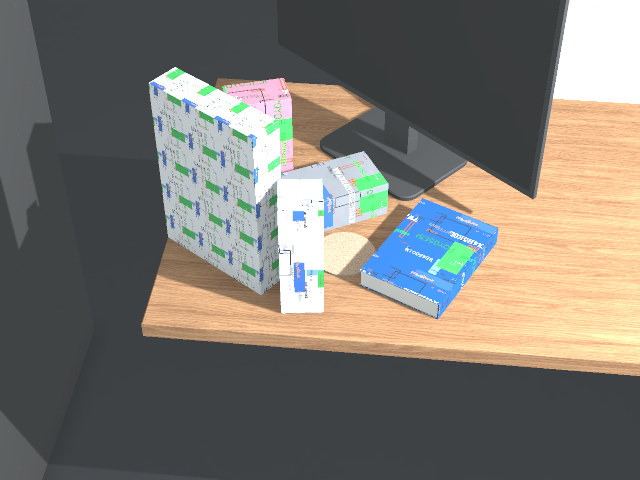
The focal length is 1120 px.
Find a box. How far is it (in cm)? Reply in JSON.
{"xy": [301, 245], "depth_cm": 155.9}
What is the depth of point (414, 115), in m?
1.830
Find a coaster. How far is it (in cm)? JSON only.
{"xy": [346, 253], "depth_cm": 174.0}
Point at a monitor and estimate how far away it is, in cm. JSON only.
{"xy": [435, 82], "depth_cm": 175.3}
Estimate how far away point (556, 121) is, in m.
1.999
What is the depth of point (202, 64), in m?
3.473
